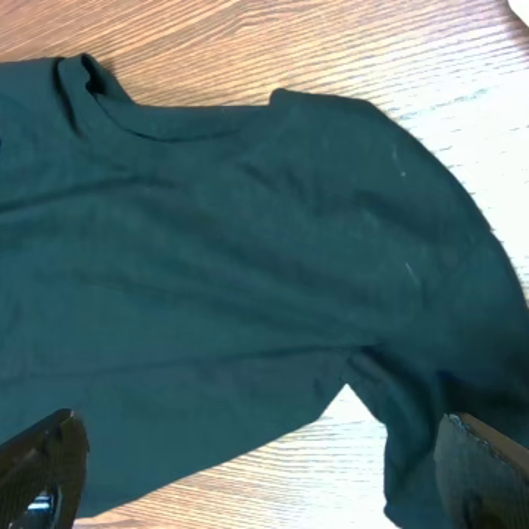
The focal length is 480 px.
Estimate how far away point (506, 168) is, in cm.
26.8
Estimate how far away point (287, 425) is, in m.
0.32
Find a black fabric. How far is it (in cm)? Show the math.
Position in the image: (200, 263)
Endpoints: (178, 477), (192, 108)
Apparent span = sqrt((192 - 178)^2 + (477 - 108)^2) = 369 px
True span ≈ 27.8 cm
Distance from the camera = focal length * true span / apparent span = 480 * 27.8 / 369 = 36.2 cm
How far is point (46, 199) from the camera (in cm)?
42.1
